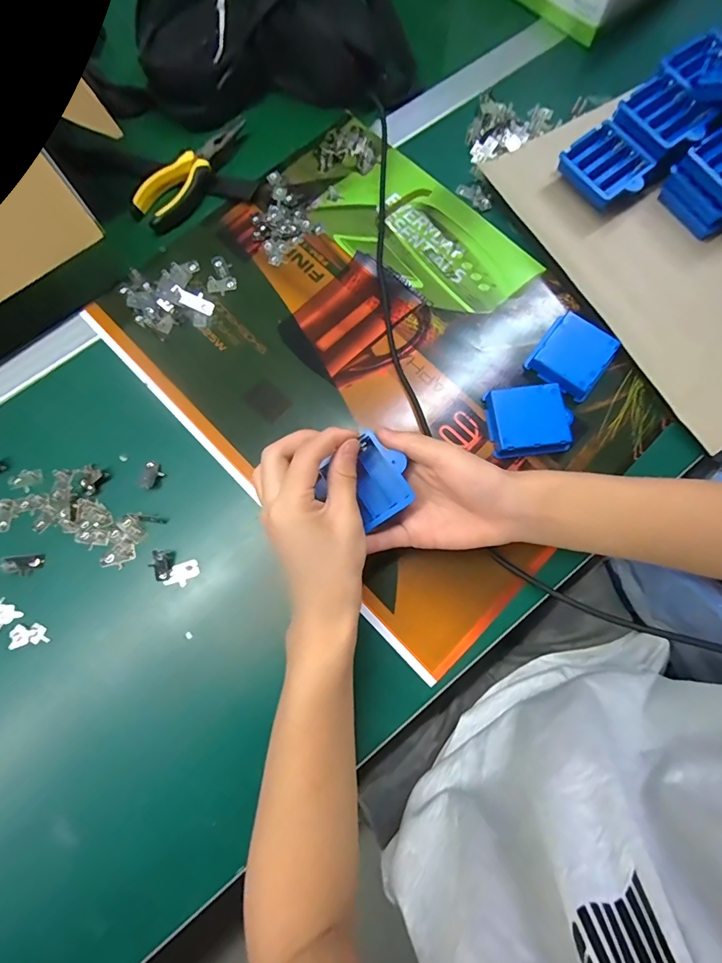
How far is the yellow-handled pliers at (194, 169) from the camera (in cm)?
44.7
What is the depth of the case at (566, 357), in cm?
40.0
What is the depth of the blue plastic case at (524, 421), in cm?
38.8
